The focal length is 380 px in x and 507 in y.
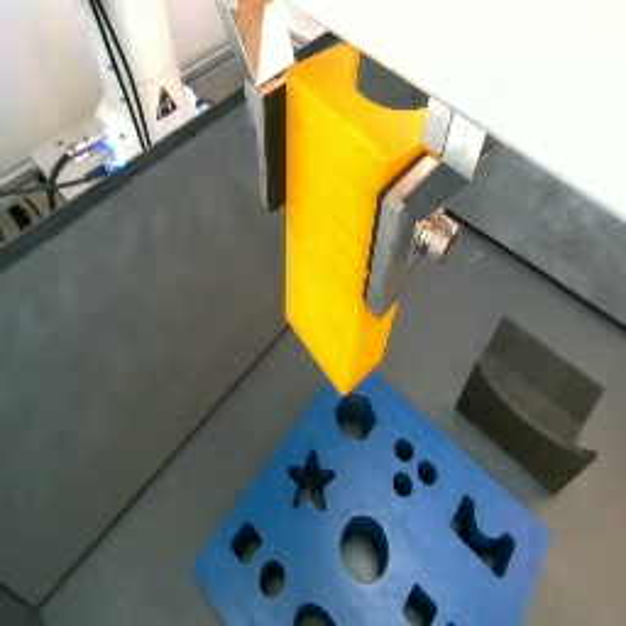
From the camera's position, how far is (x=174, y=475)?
1.374 ft

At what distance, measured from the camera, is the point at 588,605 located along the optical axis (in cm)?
35.7

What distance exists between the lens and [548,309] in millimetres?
524

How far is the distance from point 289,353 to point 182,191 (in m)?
0.195

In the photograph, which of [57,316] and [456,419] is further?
[456,419]

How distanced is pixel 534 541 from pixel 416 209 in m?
0.335

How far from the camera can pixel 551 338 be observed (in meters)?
0.500

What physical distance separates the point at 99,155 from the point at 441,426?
0.597m

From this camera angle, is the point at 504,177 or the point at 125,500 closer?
the point at 125,500

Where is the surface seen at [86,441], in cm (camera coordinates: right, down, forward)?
(-21.8, 9.4, 37.8)

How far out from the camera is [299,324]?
0.193 m

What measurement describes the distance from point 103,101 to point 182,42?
383mm

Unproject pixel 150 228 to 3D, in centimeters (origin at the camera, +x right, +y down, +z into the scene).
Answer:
(-16.8, -7.0, 41.2)

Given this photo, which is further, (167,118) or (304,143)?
(167,118)

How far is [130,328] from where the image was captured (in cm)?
40.1

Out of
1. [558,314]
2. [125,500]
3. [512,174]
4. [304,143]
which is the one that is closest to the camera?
[304,143]

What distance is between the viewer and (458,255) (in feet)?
1.879

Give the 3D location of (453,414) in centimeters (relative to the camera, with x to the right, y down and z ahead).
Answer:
(17.4, 8.8, 45.1)

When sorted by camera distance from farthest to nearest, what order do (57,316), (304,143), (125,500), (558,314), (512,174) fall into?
(512,174)
(558,314)
(125,500)
(57,316)
(304,143)

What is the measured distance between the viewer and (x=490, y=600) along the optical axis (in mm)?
316

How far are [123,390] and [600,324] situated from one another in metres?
0.599

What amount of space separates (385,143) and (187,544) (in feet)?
1.227

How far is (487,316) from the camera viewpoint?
51.8 centimetres
